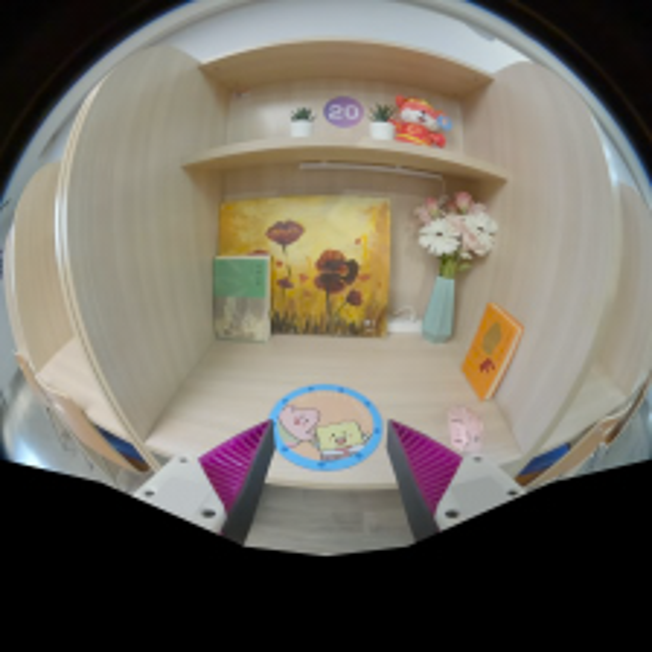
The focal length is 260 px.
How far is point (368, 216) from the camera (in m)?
0.640
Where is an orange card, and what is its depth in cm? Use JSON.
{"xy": [490, 350], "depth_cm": 47.6}
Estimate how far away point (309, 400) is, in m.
0.515
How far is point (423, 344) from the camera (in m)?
0.705
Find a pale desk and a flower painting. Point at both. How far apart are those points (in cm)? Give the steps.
Pale desk: at (205, 408), depth: about 47.6 cm
Flower painting: at (304, 263), depth: about 69.2 cm
Offset across the image: about 40.0 cm
Depth offset = 69.2 - 47.6 = 21.6 cm
Total distance = sqrt(offset across the image^2 + depth offset^2) = sqrt(40.0^2 + 21.6^2) = 45.5 cm
